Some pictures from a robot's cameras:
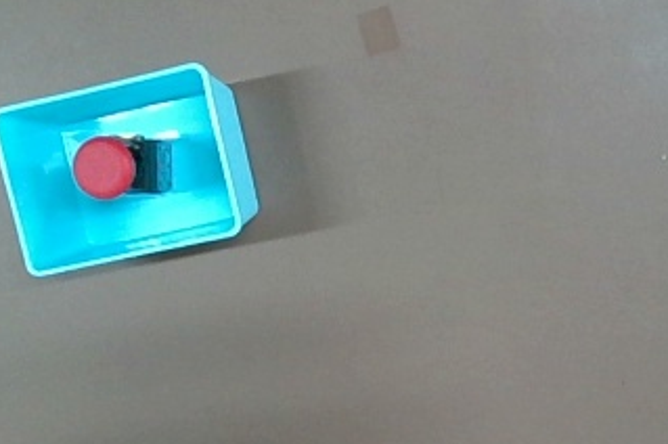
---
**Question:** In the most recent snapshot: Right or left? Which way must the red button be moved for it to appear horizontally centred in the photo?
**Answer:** right

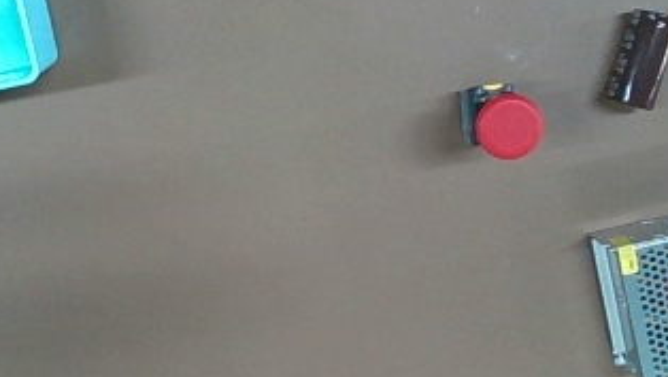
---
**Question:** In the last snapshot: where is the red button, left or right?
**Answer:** right

